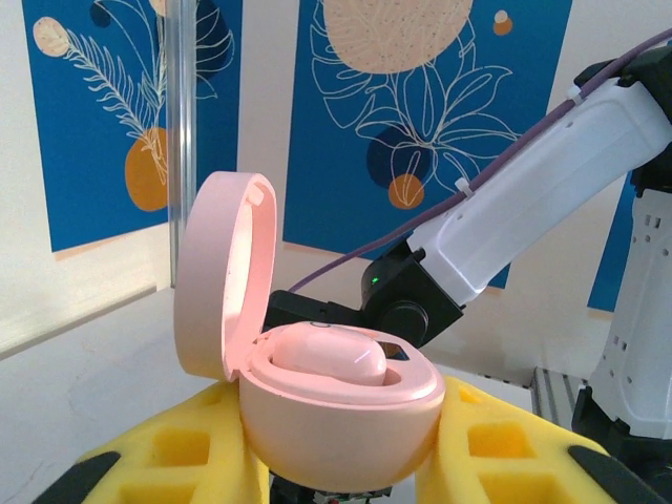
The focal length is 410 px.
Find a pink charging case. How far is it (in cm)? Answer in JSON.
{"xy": [332, 435], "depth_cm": 6.6}
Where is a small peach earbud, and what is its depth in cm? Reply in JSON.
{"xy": [341, 354], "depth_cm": 8.0}
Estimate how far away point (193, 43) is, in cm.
77.8
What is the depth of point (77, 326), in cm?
69.8
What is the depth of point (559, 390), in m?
0.639
